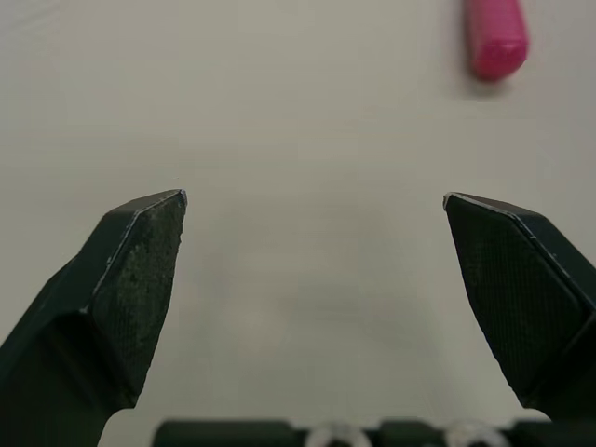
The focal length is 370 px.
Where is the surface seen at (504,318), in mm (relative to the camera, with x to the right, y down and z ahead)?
(41, 19, 72)

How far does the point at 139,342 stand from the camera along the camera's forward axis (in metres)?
0.07

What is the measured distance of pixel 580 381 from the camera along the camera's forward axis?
5.8 centimetres

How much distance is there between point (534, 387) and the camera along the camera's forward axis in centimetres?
6.5

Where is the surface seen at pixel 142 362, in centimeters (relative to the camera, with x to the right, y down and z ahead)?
(-3.0, 2.7, 7.0)

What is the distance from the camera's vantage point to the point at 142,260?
69 millimetres

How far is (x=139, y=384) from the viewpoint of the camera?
2.68 inches

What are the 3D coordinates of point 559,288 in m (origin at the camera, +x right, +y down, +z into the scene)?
(0.042, 0.011, 0.058)

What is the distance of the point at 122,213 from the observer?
2.74 inches

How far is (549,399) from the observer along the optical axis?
6.2 cm

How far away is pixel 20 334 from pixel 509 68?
0.21 meters

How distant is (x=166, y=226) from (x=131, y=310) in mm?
24

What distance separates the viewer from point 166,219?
0.276 ft

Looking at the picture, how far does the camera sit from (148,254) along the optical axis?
0.07m

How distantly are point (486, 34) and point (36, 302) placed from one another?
0.21 m
